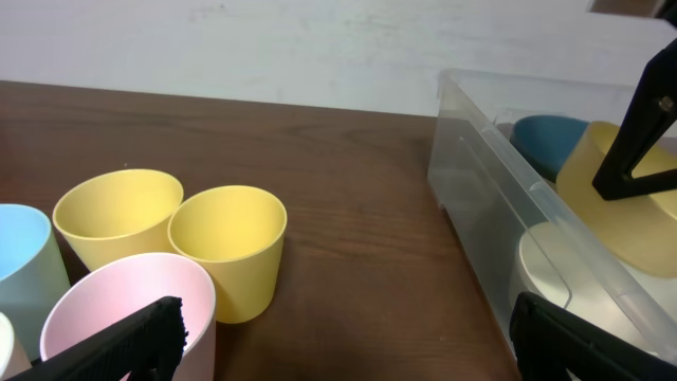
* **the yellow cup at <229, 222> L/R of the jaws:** left
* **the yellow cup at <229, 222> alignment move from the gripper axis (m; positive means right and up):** (-0.089, -0.071)
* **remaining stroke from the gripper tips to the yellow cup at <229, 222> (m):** 0.164
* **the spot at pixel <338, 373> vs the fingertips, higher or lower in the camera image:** lower
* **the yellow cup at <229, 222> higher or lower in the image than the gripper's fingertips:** higher
